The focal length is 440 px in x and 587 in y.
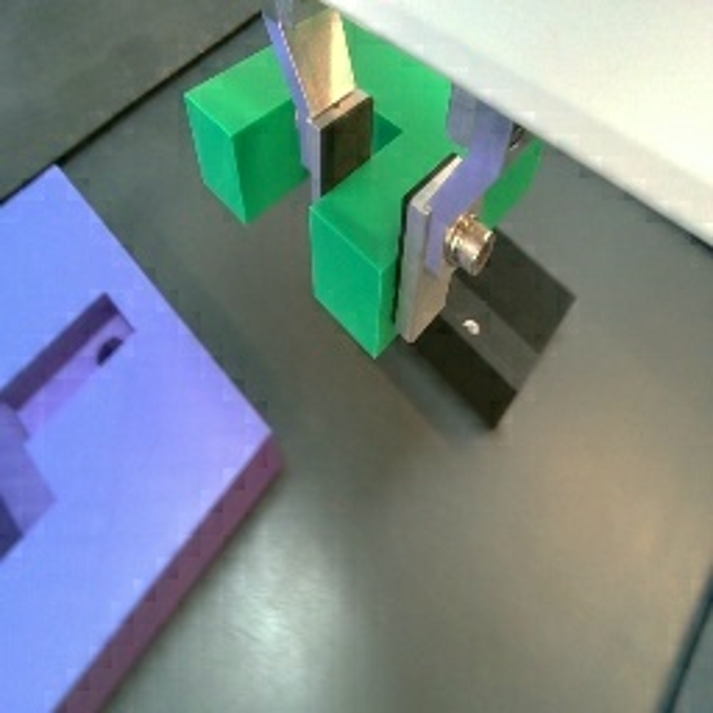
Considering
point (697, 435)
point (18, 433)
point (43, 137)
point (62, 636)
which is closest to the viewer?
point (62, 636)

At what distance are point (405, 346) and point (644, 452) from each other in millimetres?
177

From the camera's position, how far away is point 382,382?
0.320m

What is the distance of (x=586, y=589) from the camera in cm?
27.2

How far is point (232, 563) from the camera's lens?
0.273 meters

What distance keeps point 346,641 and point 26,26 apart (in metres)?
0.440

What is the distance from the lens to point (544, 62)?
0.067 m

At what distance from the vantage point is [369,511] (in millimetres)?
286

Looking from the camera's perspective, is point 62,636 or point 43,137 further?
point 43,137

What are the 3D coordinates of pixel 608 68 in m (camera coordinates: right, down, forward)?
(0.037, -0.031, 0.062)

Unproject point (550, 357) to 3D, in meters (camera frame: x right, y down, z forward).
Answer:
(0.154, -0.001, 0.331)

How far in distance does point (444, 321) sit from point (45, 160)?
1.181 ft

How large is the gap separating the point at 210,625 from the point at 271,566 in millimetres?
43

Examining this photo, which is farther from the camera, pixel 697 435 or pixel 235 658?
pixel 697 435

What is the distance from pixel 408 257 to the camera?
0.124m

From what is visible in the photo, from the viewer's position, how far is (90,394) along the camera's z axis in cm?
25.4

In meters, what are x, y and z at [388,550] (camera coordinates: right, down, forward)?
(0.026, 0.091, 0.278)

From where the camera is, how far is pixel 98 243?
292 millimetres

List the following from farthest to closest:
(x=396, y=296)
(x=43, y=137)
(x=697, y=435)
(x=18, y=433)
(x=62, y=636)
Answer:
(x=43, y=137), (x=697, y=435), (x=18, y=433), (x=62, y=636), (x=396, y=296)

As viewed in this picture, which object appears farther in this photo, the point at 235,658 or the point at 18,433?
the point at 18,433

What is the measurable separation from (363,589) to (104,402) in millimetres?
176

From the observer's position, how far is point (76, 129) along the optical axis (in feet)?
1.274

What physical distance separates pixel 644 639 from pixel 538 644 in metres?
0.065
